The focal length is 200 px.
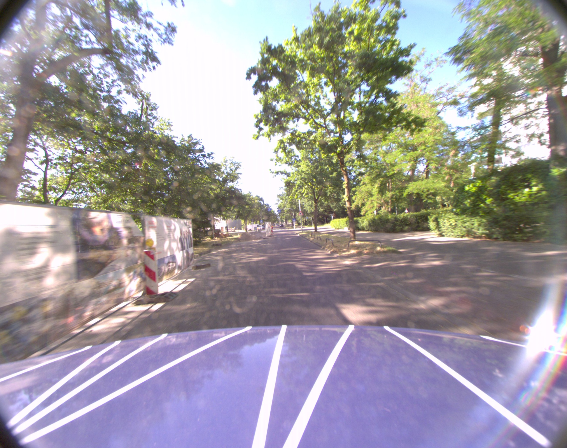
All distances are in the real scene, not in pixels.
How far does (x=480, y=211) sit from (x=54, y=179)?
93.9 ft

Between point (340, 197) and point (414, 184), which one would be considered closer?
point (414, 184)

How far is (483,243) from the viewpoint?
28.9ft

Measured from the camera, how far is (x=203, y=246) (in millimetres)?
17485

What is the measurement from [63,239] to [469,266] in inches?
352

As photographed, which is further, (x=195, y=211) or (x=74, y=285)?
(x=195, y=211)

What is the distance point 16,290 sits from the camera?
2175 mm

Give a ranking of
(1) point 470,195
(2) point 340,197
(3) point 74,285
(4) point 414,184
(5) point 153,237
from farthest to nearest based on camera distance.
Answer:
(2) point 340,197 → (4) point 414,184 → (1) point 470,195 → (5) point 153,237 → (3) point 74,285

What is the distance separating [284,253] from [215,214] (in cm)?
1253

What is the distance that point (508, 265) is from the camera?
5.51m

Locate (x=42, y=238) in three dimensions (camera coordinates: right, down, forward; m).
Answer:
(-3.01, 0.15, 2.48)

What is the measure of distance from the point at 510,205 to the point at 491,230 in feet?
3.57

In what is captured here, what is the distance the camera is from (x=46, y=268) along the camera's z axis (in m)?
2.50

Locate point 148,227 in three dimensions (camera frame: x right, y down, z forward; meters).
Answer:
(-3.33, 0.03, 4.89)

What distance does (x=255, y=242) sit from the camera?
20345 millimetres

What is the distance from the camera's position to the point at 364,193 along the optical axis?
107ft

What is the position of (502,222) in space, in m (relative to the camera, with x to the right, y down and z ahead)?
(8.35, -0.16, 7.63)

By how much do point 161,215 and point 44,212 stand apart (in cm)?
681

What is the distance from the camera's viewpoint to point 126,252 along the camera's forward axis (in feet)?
13.2

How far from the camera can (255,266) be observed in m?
8.22

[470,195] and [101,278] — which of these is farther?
[470,195]

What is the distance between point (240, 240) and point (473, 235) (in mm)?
18765

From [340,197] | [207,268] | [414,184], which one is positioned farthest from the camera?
[340,197]
